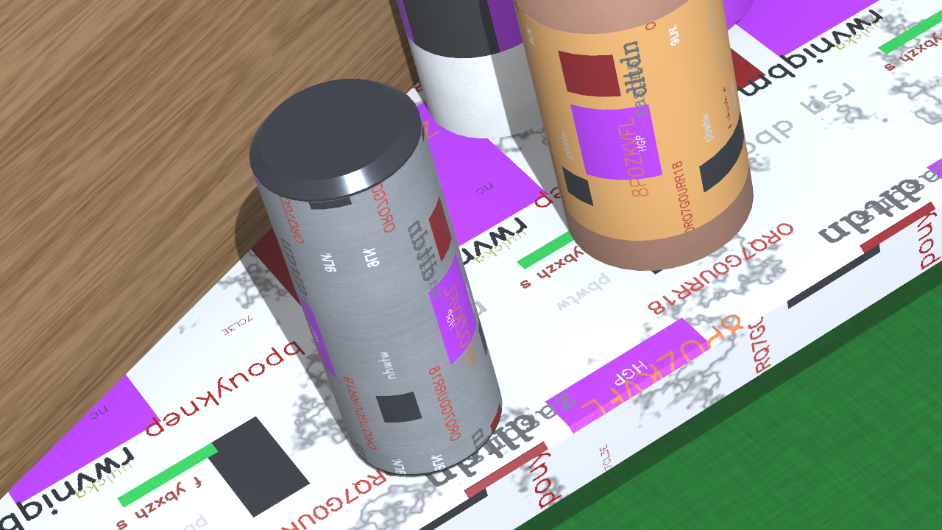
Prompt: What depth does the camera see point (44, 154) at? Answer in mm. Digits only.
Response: 767

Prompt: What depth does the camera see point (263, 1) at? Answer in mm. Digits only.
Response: 829

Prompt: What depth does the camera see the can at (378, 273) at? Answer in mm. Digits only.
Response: 701

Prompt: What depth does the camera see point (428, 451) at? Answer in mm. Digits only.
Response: 758

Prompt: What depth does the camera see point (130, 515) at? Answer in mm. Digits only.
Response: 784

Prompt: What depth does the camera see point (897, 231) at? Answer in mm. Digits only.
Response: 808

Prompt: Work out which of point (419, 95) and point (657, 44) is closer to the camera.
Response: point (657, 44)

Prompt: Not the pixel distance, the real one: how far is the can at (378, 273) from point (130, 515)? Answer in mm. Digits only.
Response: 145

